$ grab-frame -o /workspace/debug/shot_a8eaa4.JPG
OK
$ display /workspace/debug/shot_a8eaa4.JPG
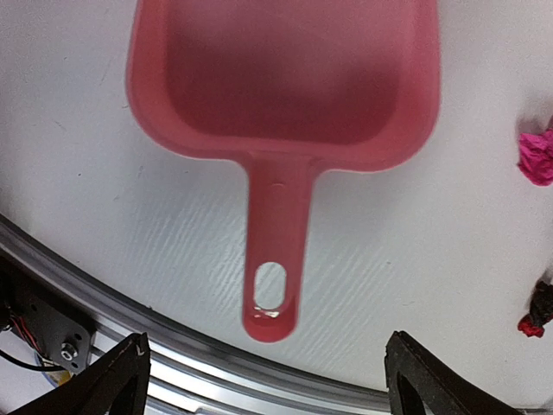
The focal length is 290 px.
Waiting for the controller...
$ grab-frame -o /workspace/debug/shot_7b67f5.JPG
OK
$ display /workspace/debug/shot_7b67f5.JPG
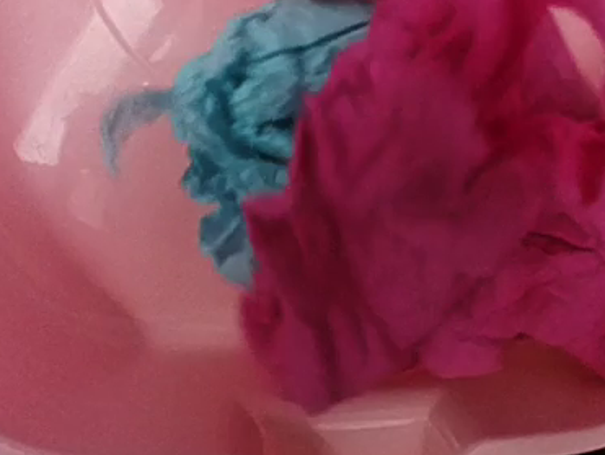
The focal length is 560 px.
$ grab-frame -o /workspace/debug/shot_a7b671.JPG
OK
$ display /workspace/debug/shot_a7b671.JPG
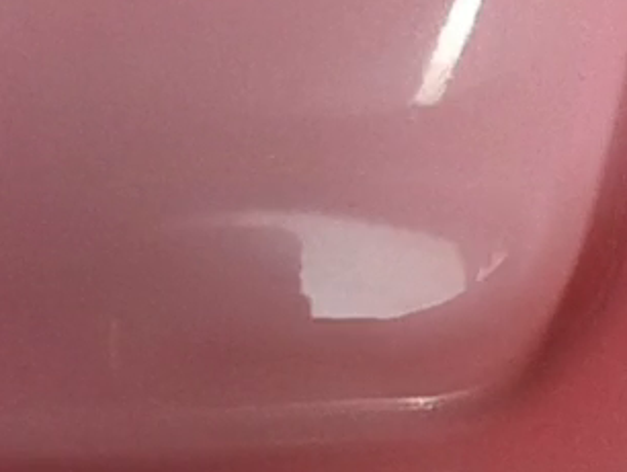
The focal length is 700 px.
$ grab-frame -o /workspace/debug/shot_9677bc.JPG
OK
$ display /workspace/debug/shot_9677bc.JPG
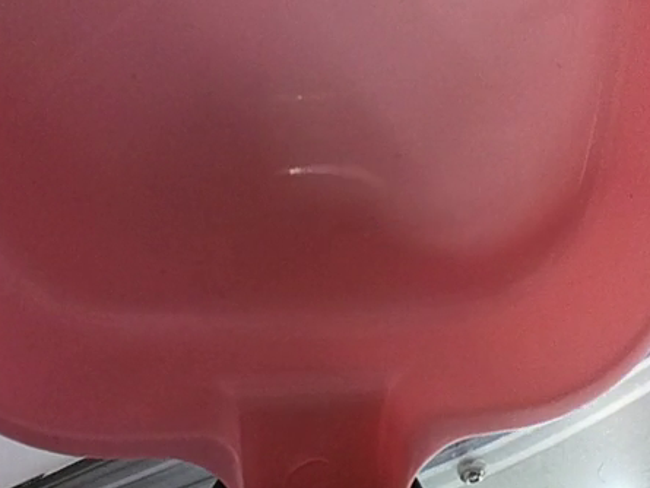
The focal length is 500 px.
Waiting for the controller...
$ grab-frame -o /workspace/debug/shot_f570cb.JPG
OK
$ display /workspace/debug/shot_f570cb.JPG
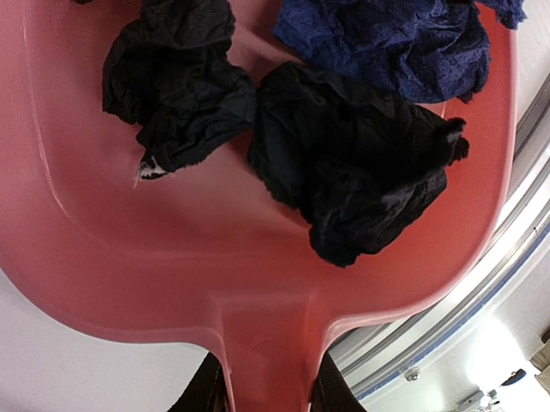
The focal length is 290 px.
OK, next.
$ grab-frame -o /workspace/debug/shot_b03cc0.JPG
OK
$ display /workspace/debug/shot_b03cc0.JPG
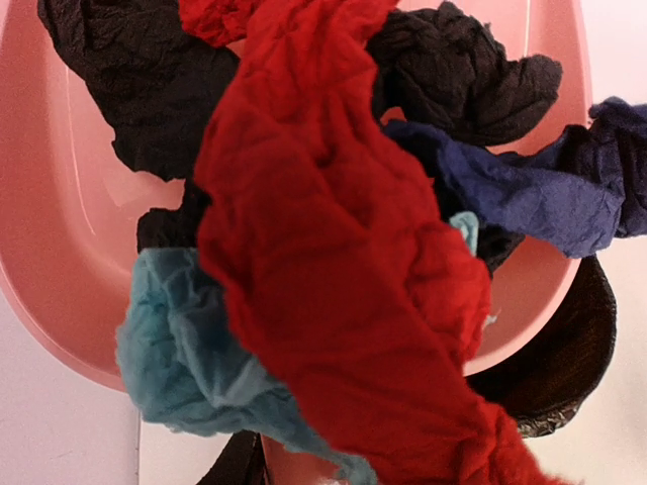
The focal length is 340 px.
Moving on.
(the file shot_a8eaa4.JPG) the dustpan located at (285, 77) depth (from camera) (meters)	0.13
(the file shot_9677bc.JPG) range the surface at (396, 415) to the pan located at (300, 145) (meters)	0.04
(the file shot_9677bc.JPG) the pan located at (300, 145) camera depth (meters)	0.08
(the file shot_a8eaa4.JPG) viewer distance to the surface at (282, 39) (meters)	0.13
